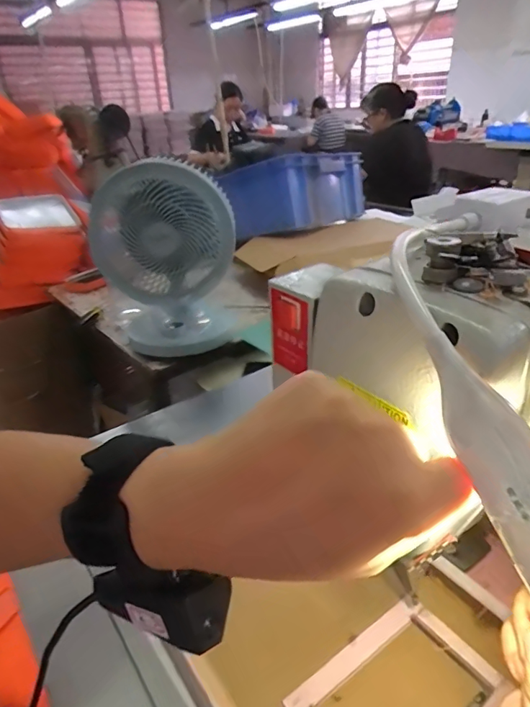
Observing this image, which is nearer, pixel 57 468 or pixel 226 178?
pixel 57 468

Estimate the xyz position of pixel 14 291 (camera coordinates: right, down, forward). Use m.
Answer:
(-0.578, -0.144, 1.124)

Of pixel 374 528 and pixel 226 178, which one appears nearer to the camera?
pixel 374 528

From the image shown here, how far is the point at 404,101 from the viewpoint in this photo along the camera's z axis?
2.181 m

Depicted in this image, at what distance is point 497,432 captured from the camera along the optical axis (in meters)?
0.187

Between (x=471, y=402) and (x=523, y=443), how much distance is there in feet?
0.077

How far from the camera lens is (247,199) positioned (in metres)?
1.141

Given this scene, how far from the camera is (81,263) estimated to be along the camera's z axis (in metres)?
1.234

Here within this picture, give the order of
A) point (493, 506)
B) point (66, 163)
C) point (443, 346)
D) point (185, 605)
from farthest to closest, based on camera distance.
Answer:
point (66, 163) → point (185, 605) → point (443, 346) → point (493, 506)

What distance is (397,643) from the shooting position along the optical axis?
1.125 feet

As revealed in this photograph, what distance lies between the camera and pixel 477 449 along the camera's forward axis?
0.610 feet

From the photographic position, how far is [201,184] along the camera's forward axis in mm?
731

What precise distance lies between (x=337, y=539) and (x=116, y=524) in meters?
0.094

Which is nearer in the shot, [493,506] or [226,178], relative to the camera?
[493,506]

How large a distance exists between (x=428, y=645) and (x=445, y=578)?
55mm

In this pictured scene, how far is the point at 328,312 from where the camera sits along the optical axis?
10.95 inches

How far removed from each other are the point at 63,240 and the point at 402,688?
1.182 m

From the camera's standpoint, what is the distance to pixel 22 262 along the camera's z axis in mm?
1140

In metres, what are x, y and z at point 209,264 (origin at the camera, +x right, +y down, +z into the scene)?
(-0.092, -0.147, 0.805)

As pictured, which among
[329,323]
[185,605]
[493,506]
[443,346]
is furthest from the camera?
[329,323]

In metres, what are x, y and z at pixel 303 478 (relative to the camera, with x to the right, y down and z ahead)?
(0.015, 0.047, 0.184)

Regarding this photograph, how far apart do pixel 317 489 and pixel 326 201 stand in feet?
3.765

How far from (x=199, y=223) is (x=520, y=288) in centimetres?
61.3
